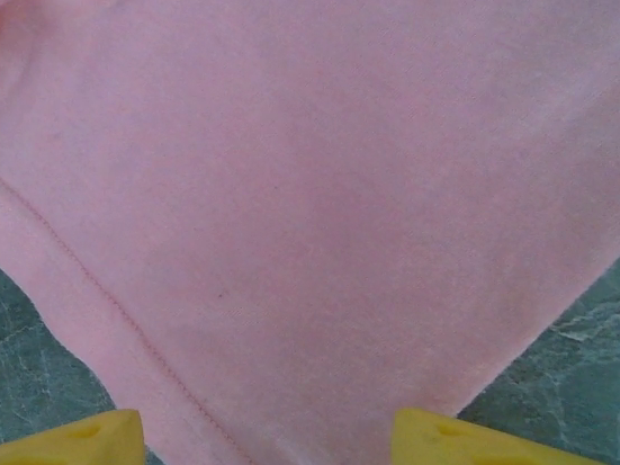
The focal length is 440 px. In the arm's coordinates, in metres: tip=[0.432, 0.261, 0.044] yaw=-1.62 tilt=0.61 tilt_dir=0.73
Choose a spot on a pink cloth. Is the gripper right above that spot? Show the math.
Pink cloth: at (296, 216)
Spot straight below the gripper: (301, 399)
Offset right in the image ≈ -0.001 m
Offset up in the image ≈ 0.046 m
Image right, in the arm's axes = (cos(yaw), sin(yaw)) = (cos(-1.62), sin(-1.62)) = (-0.049, -0.999)
Image up, in the arm's axes = (-sin(yaw), cos(yaw)) = (0.999, -0.049)
Move = offset right × image right + offset up × image up = -0.001 × (-0.049, -0.999) + 0.046 × (0.999, -0.049) = (0.046, -0.001) m
Goal = tip + move = (0.432, 0.261) + (0.046, -0.001) = (0.478, 0.260) m
Length of the move = √(0.046² + (-0.001)²) = 0.046 m
Lined up (within 0.02 m)? 0.046 ≥ 0.02, so no
